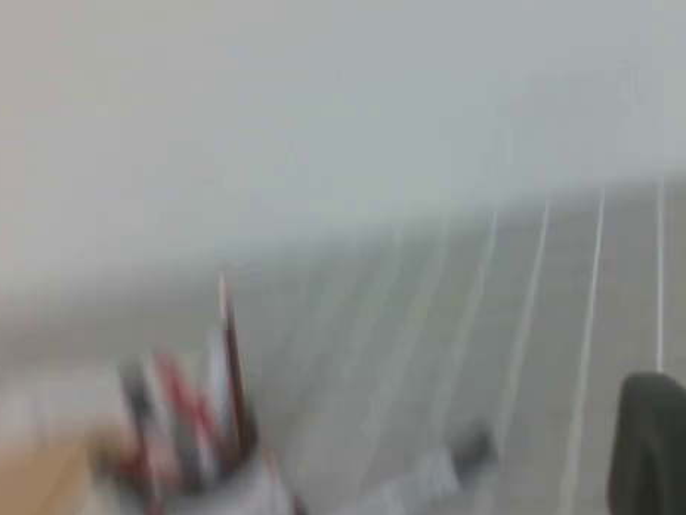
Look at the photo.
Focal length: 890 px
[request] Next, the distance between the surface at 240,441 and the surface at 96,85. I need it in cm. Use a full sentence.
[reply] A straight line from the surface at 240,441 to the surface at 96,85 would be 41.4 cm long.
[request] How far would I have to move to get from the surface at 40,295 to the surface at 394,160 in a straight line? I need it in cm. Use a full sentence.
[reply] The 3D distance between the surface at 40,295 and the surface at 394,160 comes to 46.7 cm.
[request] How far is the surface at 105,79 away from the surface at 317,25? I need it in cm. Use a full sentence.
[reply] In the real scene, the surface at 105,79 and the surface at 317,25 are separated by 21.2 cm, point to point.
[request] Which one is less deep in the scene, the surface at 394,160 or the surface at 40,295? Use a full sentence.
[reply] The surface at 394,160 and the surface at 40,295 differ in depth, and the closer of them is the surface at 394,160.
